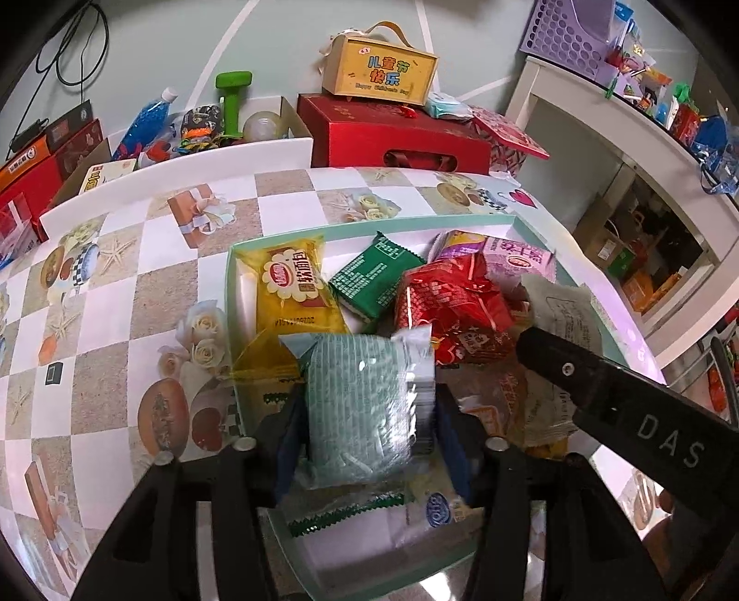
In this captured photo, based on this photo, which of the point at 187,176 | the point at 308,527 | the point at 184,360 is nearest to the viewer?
the point at 308,527

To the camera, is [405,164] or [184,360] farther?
[405,164]

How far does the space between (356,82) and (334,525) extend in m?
0.617

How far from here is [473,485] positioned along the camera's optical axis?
0.208 feet

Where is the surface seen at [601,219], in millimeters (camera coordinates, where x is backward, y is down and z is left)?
(-1099, -543, -1285)

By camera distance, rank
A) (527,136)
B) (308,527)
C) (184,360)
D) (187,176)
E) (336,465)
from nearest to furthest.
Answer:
(336,465) → (308,527) → (184,360) → (187,176) → (527,136)

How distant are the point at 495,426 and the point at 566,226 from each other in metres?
1.718

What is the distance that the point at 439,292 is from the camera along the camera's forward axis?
13.7 cm

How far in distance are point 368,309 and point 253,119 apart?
371 mm

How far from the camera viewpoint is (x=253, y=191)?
25.6cm

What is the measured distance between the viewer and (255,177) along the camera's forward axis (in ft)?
0.889

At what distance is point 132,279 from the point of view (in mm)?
179

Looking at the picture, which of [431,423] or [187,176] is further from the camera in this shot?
[187,176]

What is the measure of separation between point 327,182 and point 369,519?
12.07 inches

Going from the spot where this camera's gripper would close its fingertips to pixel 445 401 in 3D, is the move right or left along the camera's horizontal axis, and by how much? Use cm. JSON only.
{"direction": "right", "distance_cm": 2.9}

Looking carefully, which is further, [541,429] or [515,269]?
[515,269]

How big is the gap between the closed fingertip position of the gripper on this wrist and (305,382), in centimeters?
3.6

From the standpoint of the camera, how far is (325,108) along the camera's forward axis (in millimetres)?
376

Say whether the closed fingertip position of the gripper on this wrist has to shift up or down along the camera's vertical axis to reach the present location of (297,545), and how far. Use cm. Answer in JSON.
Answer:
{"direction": "down", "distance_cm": 8.3}

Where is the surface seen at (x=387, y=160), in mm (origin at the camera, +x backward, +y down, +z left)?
(-402, -250, -31)

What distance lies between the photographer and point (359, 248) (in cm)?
22.9

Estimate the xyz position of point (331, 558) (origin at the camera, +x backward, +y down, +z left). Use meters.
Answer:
(-0.108, 0.126, 0.019)

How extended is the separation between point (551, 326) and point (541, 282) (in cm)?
2.5

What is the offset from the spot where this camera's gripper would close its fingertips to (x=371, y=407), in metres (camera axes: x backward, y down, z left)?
(0.033, -0.003, -0.001)

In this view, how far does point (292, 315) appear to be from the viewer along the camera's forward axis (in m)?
0.136

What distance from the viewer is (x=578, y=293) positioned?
5.01 inches

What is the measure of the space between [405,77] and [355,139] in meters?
0.240
